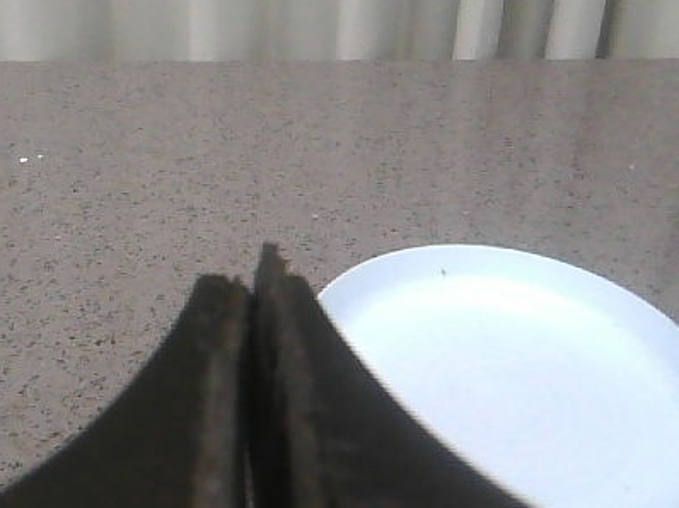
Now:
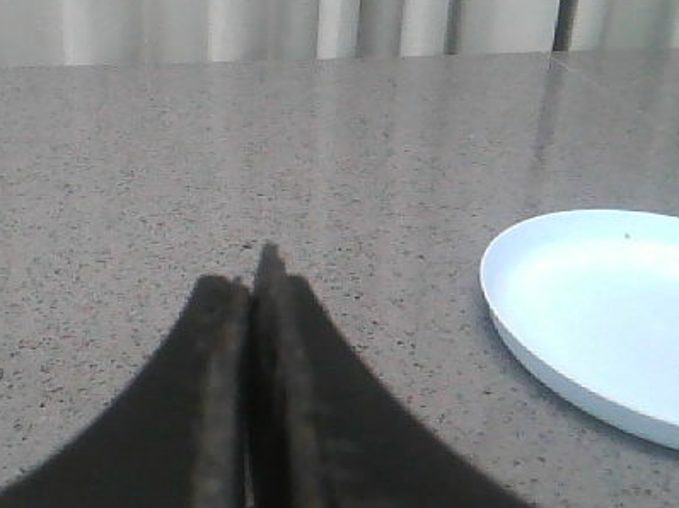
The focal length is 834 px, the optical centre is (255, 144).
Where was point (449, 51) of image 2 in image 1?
[601, 55]
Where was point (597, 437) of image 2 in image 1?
out of view
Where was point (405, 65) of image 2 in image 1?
[551, 68]
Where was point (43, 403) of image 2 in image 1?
hidden
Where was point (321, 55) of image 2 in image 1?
[459, 55]
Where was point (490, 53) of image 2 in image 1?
[648, 58]
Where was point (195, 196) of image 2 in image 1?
[326, 230]
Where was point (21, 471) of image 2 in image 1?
out of view
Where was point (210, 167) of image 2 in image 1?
[342, 194]
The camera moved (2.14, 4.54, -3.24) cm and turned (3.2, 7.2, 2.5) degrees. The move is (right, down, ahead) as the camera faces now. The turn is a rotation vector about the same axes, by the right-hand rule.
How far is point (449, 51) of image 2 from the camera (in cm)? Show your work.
Same point in image 1: (601, 55)
Lens distortion: small
Without the rotation = (601, 55) rotated by (-3.2, -7.2, -2.5) degrees = (479, 93)
Disparity in y = 93 − 51 = 42 px
Pixels from centre = 93 − 144 = -51 px
Depth = (focal length × move down − pixels from centre × move ahead) ÷ disparity = (834 × 4.54 − (-51) × (-3.24)) ÷ 42 = (3786.36 − 165.24) ÷ 42 = 3621.12 ÷ 42 = 86.2 cm
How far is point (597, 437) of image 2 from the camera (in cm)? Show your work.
Same point in image 1: out of view, so can't triangulate
Estimated depth ≈ 34.0 cm
